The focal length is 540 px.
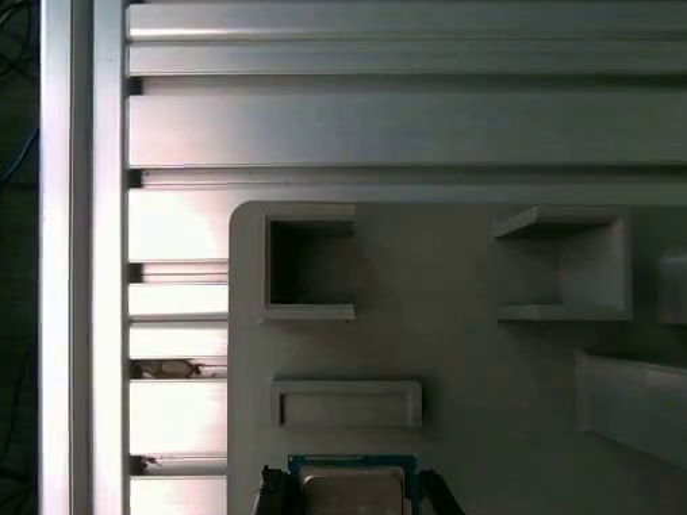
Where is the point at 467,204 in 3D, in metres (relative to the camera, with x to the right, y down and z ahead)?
(0.050, -0.021, 0.224)

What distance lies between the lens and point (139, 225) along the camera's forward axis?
0.723 feet

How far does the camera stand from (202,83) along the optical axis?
0.752 feet

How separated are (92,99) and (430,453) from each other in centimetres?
20.5

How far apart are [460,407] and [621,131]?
0.449 ft

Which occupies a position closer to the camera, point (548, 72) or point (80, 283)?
point (80, 283)

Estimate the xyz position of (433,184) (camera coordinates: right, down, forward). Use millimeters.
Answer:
(38, -31, 231)

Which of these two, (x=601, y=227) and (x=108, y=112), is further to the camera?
(x=108, y=112)

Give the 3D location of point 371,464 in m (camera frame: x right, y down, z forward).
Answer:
(0.008, 0.059, 0.151)

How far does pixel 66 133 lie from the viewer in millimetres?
220

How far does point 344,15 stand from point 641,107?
134mm

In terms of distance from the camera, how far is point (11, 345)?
1013 millimetres

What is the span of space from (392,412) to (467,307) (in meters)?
0.052

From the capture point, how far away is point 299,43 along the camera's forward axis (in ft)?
0.763

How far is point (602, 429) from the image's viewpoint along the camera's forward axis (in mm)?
205

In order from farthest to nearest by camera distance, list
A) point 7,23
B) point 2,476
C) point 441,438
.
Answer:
point 7,23 → point 2,476 → point 441,438

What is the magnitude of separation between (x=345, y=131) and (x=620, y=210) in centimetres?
10.9

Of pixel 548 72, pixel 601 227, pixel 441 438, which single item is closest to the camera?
pixel 601 227

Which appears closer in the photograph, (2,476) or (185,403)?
(185,403)

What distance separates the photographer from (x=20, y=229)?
3.394ft

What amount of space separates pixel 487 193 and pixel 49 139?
186mm

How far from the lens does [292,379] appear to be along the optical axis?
0.692 ft

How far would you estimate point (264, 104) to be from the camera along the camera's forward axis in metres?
0.229
